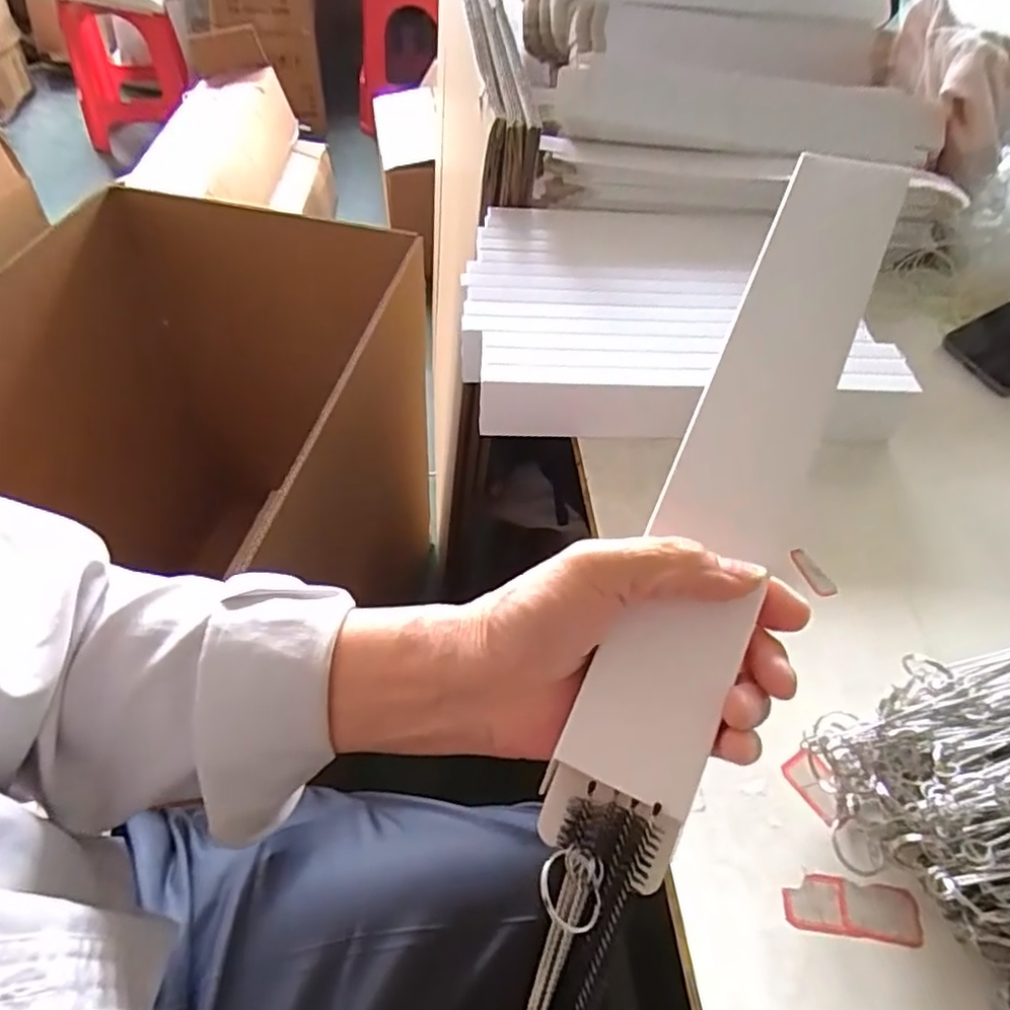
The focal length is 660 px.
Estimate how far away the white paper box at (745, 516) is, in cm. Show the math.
Opposite edges: (902, 173), (643, 892)
Physical size: about 31.9 cm
Apparent size = sqrt((902 - 643)^2 + (892 - 173)^2) = 764 px
Depth = focal length * physical size / apparent size = 660 * 31.9 / 764 = 27.6 cm
